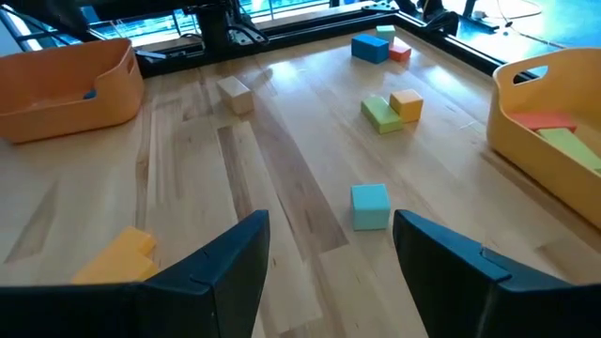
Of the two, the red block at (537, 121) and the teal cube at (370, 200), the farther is the red block.
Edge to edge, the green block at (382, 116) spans 3.2 cm.
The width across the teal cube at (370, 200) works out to 3.1 cm.
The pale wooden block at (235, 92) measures 3.5 cm across.
